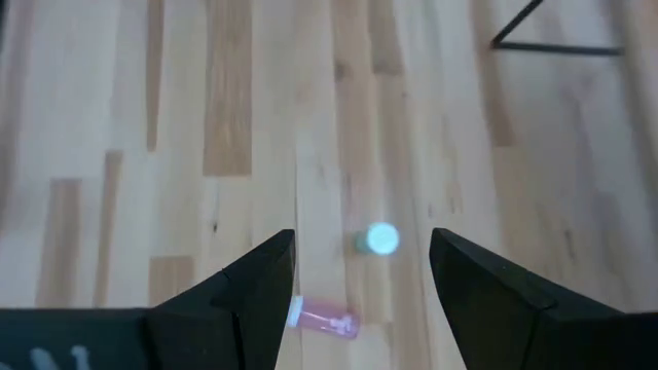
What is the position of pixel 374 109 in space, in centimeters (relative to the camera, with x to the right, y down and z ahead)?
(4.4, -8.3, 36.1)

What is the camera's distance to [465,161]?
1.202ft

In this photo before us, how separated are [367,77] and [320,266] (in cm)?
20.9

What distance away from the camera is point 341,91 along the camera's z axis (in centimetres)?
35.9

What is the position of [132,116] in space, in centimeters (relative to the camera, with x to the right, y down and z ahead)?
(-19.4, -6.7, 31.8)

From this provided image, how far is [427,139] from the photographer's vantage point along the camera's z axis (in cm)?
36.4

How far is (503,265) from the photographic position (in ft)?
0.254

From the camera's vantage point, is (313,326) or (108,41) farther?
(108,41)

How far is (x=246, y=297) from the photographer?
0.205ft

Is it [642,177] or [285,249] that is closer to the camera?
[285,249]

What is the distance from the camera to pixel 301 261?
317 mm

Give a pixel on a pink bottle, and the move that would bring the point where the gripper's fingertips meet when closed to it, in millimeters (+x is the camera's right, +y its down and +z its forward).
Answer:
(324,317), offset (-19, 99, 191)

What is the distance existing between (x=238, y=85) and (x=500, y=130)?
11.63 inches

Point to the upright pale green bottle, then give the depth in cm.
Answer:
(381,239), 27.1 cm

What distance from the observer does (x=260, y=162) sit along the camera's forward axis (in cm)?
33.0

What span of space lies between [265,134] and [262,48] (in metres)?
0.096

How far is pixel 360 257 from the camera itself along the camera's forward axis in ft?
1.072

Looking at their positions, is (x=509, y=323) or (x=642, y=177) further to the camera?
(x=642, y=177)

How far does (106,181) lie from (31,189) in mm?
61
